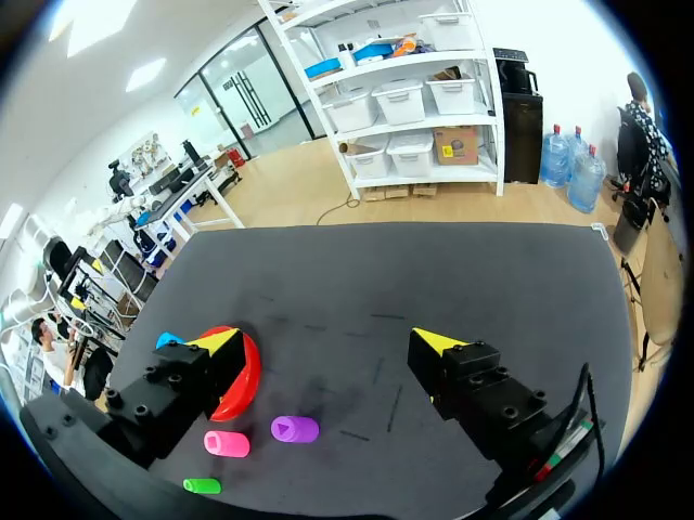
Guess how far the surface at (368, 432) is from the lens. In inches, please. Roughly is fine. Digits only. 8
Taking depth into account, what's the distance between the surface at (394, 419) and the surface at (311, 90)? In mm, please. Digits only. 1509
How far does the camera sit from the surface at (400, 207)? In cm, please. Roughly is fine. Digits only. 149
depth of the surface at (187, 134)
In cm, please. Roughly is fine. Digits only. 356
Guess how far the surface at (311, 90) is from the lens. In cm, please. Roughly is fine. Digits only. 113
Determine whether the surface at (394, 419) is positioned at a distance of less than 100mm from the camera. no
